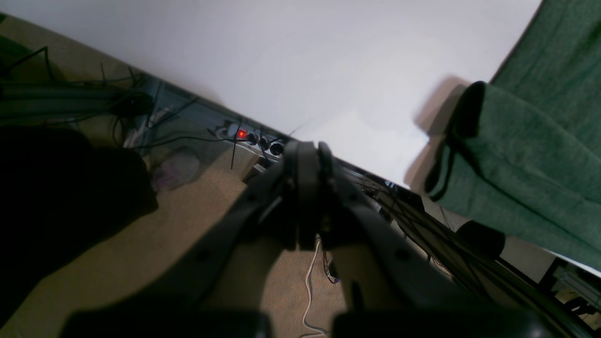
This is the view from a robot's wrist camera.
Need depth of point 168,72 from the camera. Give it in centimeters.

14.1 centimeters

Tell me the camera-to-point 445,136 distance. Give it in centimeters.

16.5 centimeters

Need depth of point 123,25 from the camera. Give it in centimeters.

13.5 centimeters

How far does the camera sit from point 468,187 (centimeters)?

16.9 centimeters

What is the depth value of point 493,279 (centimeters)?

40.0 centimeters

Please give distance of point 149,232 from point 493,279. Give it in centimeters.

97.9 centimeters

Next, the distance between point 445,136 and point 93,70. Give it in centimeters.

94.9 centimeters

